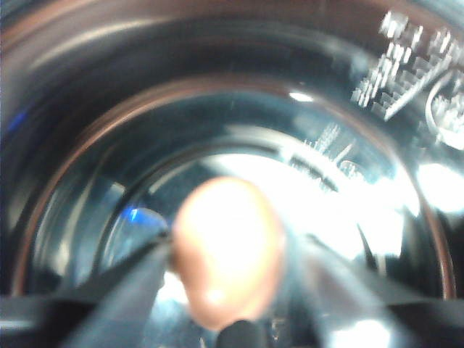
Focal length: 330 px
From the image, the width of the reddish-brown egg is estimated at 46 millimeters.
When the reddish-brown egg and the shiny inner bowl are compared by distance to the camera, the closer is the reddish-brown egg.
